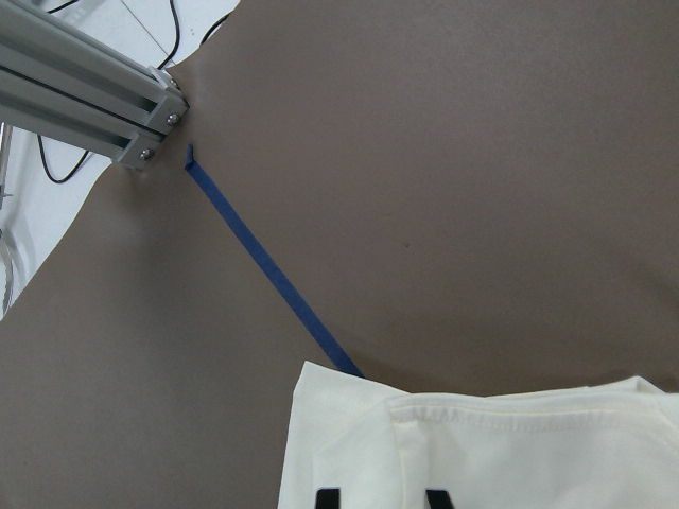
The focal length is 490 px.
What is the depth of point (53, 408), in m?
0.39
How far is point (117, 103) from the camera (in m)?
0.31
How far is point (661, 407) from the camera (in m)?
0.21
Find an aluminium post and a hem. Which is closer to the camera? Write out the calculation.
Aluminium post: pixel (85, 89), depth ≈ 29.3 cm
Hem: pixel (509, 408), depth ≈ 23.2 cm
Comparison: 23.2 < 29.3
Closer: hem
